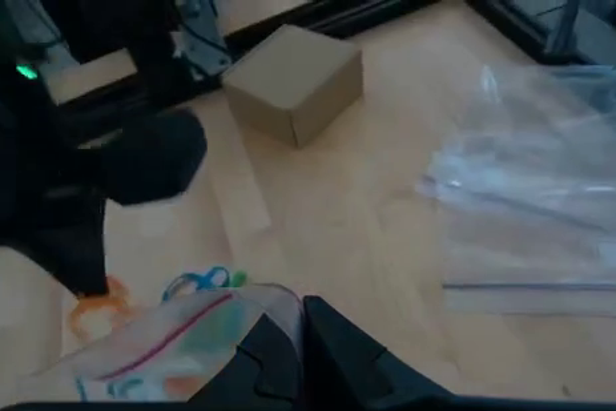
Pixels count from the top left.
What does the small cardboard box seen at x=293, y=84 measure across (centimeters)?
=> 12.4 centimeters
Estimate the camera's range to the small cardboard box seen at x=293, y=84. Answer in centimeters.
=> The camera is 42.0 centimeters from the small cardboard box seen at x=293, y=84.
